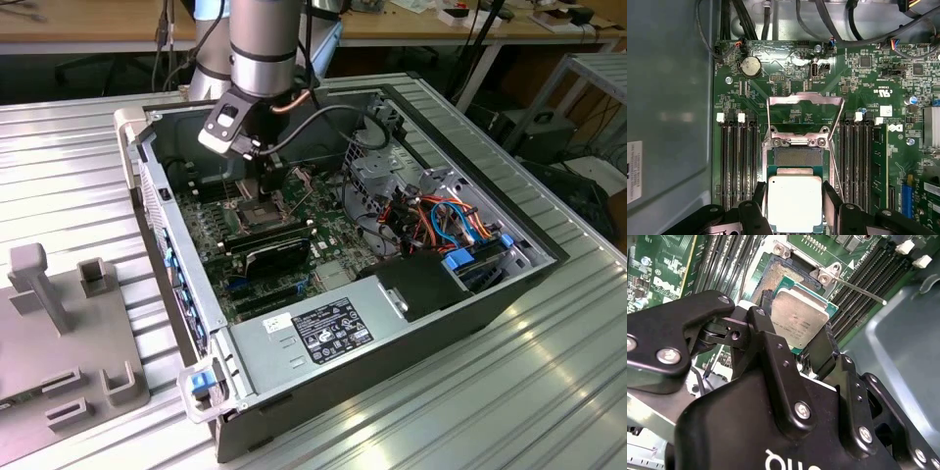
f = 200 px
how far away is the socket at 776,276 from the camera in this shot
A) 17.0 cm
B) 74.2 cm
C) 27.8 cm
D) 45.4 cm
A) 17.0 cm
Depth difference? the chip at 800,316 vs. the surface at 755,354.
A) 7.2 cm
B) 5.0 cm
B) 5.0 cm
Need to know the nearer one: the surface at 658,255 or the surface at 917,349.
A) the surface at 917,349
B) the surface at 658,255
A) the surface at 917,349
Tell me the distance from the viewpoint to the surface at 924,385.
A) 12.6 cm
B) 8.4 cm
C) 5.6 cm
D) 19.0 cm
A) 12.6 cm
Estimate, in the real 3D scene, the distance from the chip at 800,316 to the socket at 776,276.
A) 5.1 cm
B) 8.3 cm
A) 5.1 cm
Along the viewing direction, how far away is the surface at 782,289?
A) 41.5 cm
B) 23.4 cm
C) 13.2 cm
C) 13.2 cm
